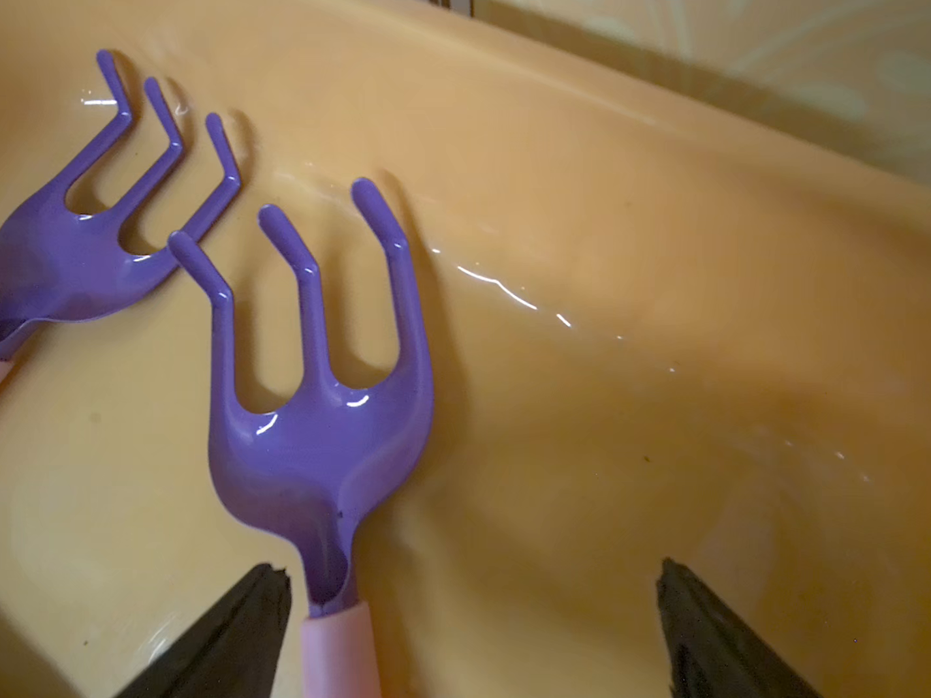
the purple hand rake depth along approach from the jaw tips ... 47 mm
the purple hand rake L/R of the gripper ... left
